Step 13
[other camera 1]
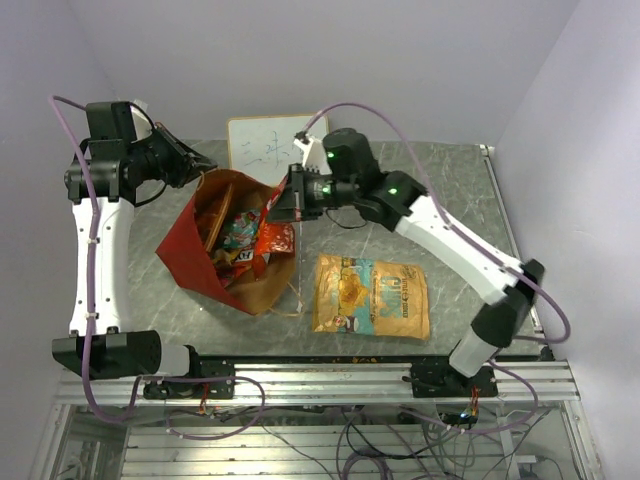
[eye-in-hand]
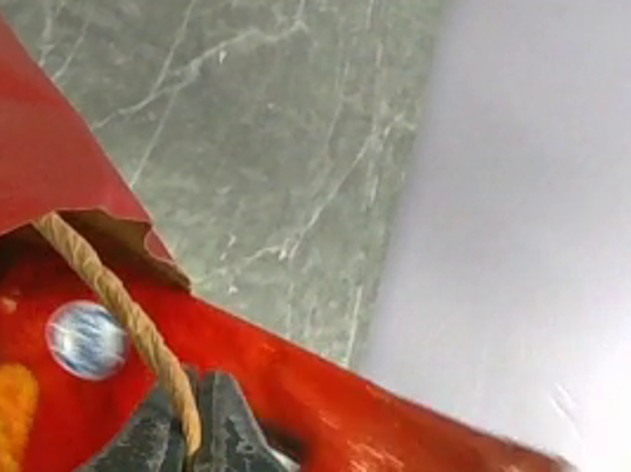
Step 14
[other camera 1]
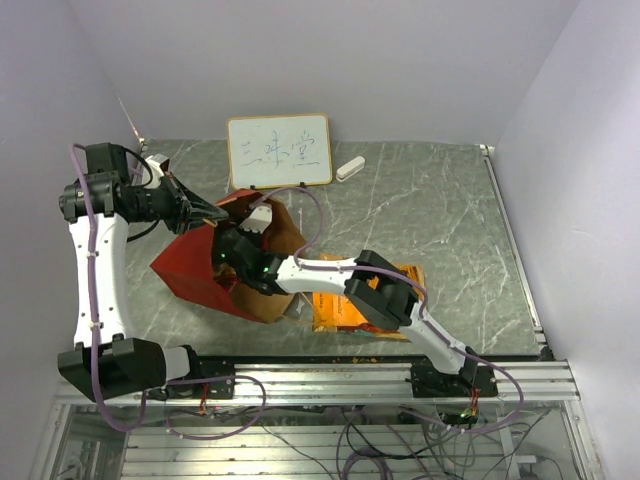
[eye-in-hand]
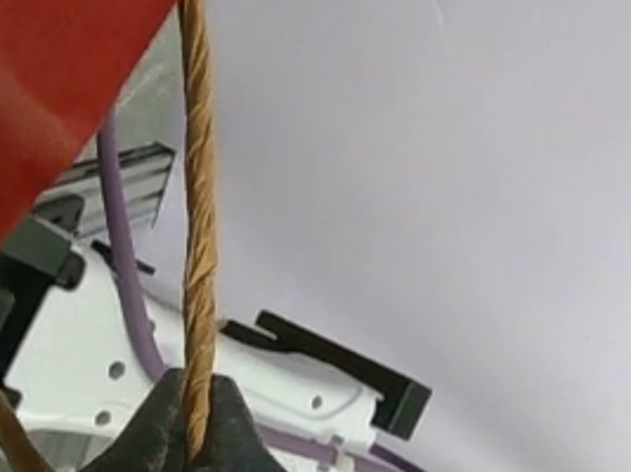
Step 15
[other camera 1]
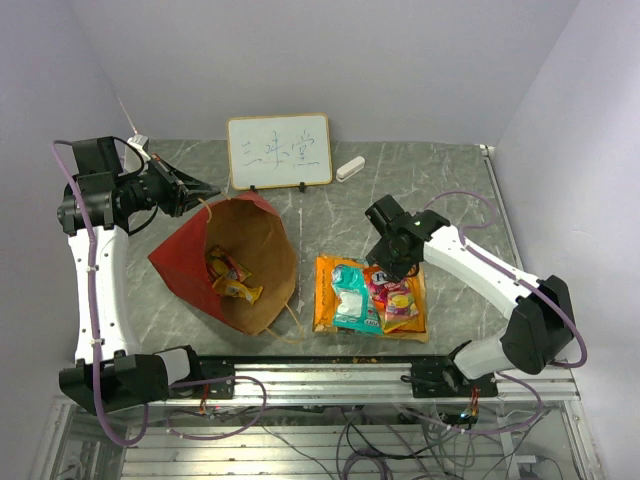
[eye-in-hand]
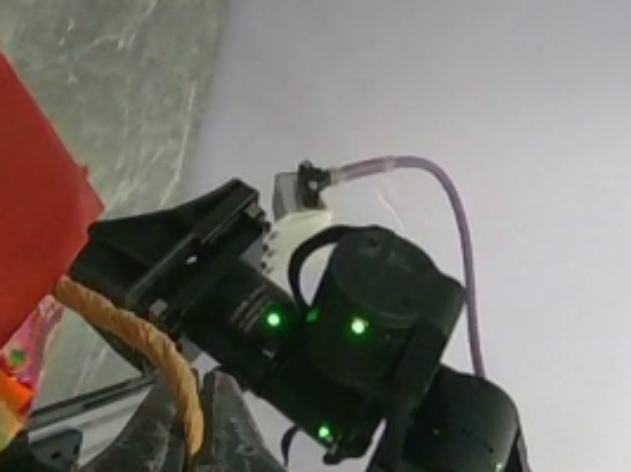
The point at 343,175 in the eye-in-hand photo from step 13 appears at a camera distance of 88.4 centimetres.
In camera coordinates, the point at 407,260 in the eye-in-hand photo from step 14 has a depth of 94.9 centimetres.
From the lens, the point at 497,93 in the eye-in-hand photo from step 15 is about 91.7 centimetres away.
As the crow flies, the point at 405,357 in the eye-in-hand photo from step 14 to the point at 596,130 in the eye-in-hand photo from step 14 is 29.3 centimetres.
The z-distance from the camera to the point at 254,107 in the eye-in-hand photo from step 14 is 96.2 centimetres.
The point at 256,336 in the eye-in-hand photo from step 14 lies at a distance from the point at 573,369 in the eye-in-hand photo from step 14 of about 54.9 centimetres.
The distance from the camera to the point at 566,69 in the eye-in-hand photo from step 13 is 97.7 centimetres.
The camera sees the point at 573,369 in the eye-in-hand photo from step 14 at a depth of 92.4 centimetres.
